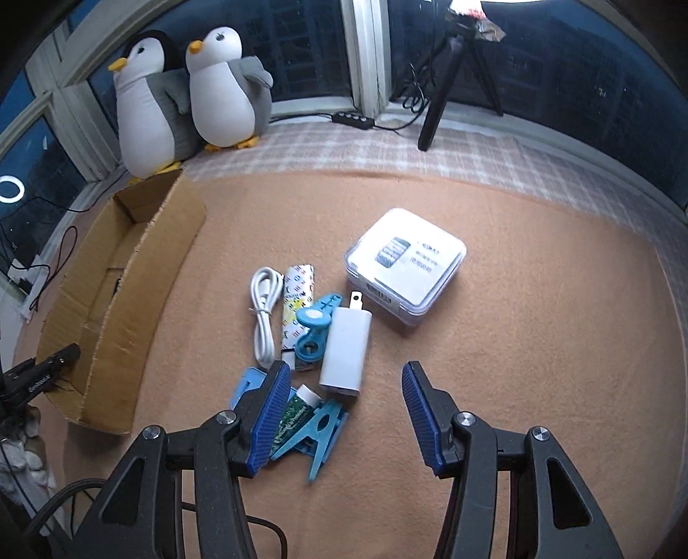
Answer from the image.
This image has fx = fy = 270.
Estimate, in the real 3D scene, the distance from the white charger near (346, 344) to the box near (142, 275). Use centimeters. No need to be exact.
18
For a two-finger grasp, how wide is the white charger near (346, 344), in centimeters? No need to be exact.
2
which one is more distant the black tripod near (443, 99) or the box near (142, 275)
black tripod
